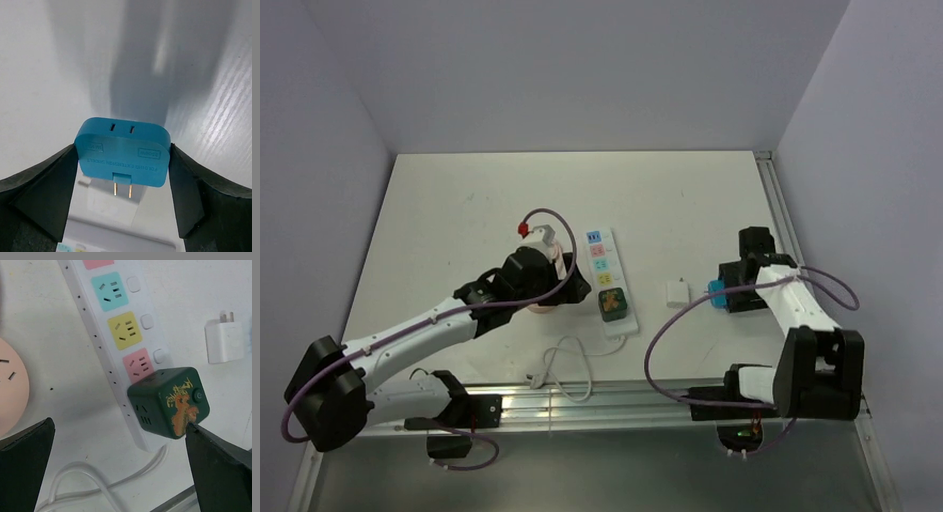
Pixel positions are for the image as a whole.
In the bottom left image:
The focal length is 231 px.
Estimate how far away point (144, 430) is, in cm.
25.8
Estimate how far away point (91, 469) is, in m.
0.27
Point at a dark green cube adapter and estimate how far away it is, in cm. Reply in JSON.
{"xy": [170, 402], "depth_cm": 20.8}
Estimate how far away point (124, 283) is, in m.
0.24
